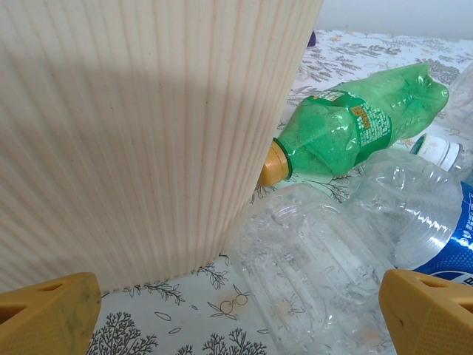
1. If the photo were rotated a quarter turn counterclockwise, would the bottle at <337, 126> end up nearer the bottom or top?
Top.
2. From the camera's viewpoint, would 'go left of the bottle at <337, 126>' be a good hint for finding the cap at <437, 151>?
No.
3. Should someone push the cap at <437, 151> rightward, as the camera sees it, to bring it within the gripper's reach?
No.
